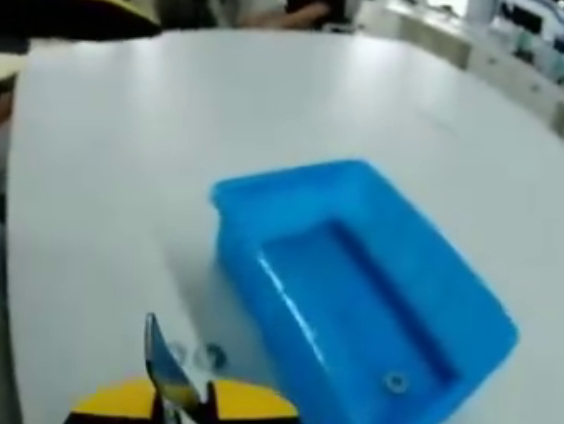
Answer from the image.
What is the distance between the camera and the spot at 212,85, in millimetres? The camera is 457 mm from the spot at 212,85.
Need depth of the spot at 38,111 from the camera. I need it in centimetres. About 34.1 cm.
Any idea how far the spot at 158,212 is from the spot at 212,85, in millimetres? Roughly 268 mm.
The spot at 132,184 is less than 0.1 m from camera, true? no
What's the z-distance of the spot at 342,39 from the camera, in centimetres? That's 88.7 cm.
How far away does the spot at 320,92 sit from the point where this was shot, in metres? About 0.510 m.
